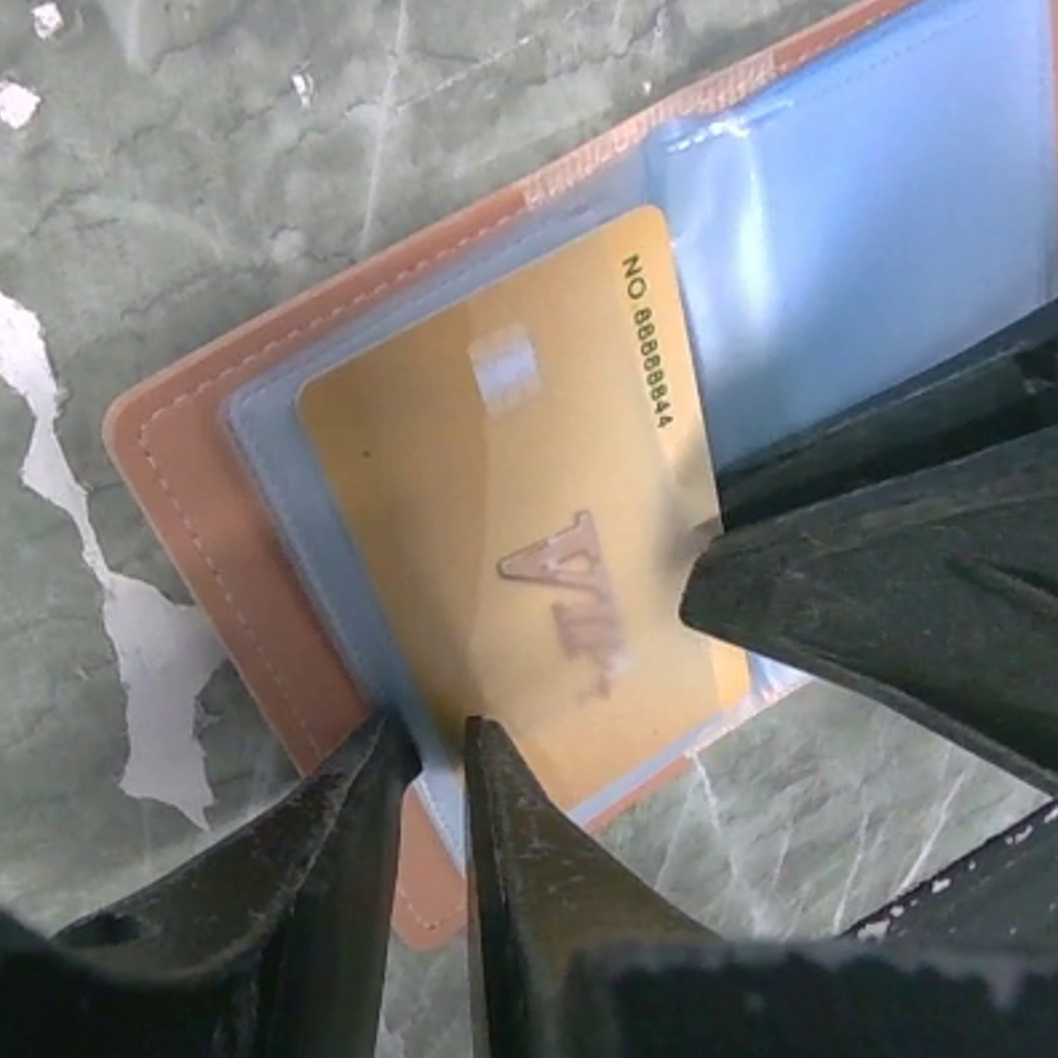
[request] What's the grasp width for the gold VIP card located at (511, 450)?
[reply] Roughly 2.0 inches
[request] Please give distance of the card holder located at (730, 148) from the gold VIP card located at (511, 450).
[reply] Roughly 2.1 inches
